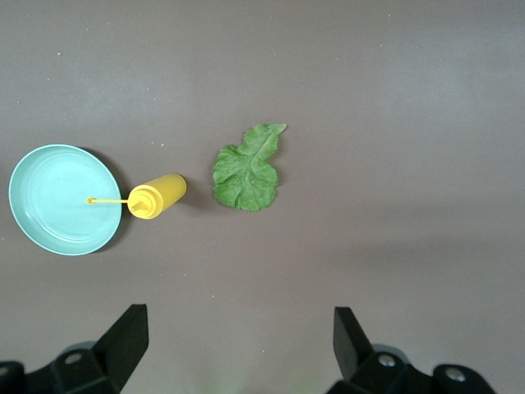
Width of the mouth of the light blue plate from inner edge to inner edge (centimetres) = 19
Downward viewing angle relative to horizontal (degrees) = 79
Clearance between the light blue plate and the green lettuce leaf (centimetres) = 16
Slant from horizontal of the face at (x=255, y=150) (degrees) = 15
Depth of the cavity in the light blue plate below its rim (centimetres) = 2
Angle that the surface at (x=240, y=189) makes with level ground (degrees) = 9
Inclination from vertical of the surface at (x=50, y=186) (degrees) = 88
